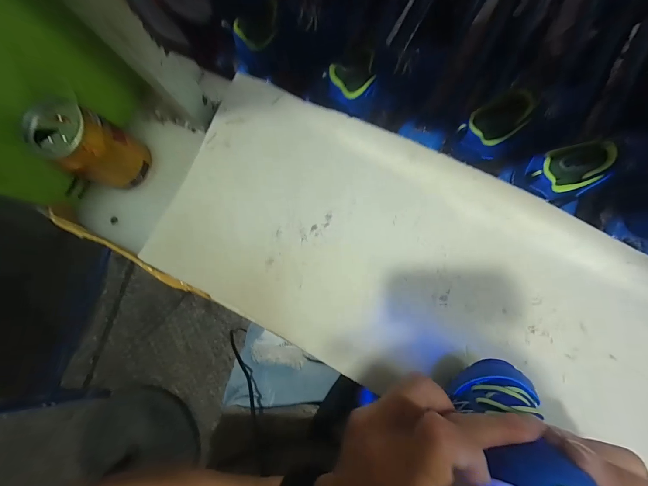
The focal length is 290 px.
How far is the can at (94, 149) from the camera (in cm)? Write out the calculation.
Endpoints: (27, 110), (143, 179)
Real size ≈ 13.7 cm
Size in the image = √((143 - 27)² + (179 - 110)²) = 135 px
Depth = focal length · real size / size in the image = 290 · 13.7 / 135 = 29.4 cm
